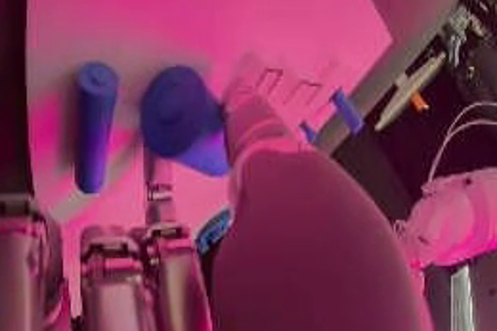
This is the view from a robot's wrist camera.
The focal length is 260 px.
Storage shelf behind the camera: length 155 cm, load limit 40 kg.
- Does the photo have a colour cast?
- Yes, a strong pink-magenta tint covers the image.
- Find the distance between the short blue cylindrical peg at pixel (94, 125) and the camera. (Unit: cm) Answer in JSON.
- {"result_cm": 8.3}
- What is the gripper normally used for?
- It is used for grasping and moving objects.
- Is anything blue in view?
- Yes, there is.
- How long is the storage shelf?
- 155 cm
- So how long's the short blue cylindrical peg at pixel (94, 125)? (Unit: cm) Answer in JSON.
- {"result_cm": 4.8}
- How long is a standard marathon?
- A standard marathon is about 42.2 kilometres long.
